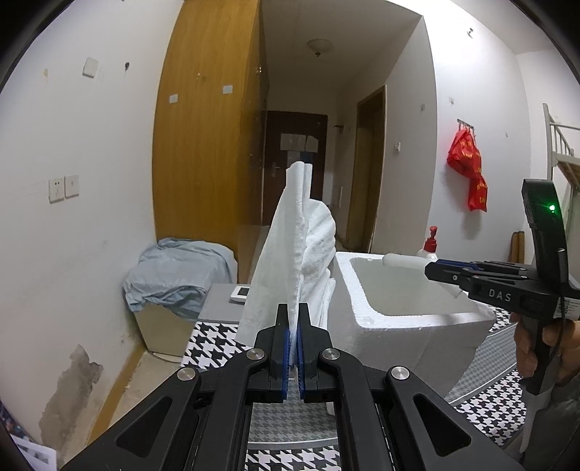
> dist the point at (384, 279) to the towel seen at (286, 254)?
approximately 0.253 m
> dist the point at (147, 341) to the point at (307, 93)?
approximately 4.066 m
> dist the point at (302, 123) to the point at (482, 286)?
approximately 3.929 m
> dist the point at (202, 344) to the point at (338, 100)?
approximately 4.093 m
